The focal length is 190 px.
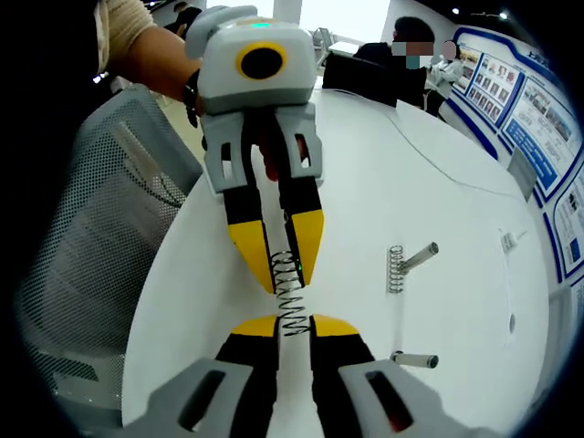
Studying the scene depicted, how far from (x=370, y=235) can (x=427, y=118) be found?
0.57 m

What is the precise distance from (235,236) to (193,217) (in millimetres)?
124

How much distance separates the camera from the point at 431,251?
0.14 m

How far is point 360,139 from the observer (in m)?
0.31

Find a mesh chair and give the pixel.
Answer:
(82,247)

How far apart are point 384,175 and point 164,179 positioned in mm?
316

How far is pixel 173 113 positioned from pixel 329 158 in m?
2.58

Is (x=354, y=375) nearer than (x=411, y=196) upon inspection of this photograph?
Yes

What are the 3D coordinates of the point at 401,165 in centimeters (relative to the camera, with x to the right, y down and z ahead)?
(18.3, -10.4, 28.2)

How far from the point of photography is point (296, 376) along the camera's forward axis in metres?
0.13

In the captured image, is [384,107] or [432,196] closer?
[432,196]

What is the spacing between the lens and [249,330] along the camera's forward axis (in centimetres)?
8.0

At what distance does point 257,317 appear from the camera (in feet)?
0.51

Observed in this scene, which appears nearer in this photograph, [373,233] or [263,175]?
[373,233]

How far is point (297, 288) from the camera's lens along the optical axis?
0.557ft

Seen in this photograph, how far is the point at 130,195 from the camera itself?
0.555ft

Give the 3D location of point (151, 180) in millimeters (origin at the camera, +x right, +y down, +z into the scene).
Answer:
(-188, -60, 196)

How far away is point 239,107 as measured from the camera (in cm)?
11.0
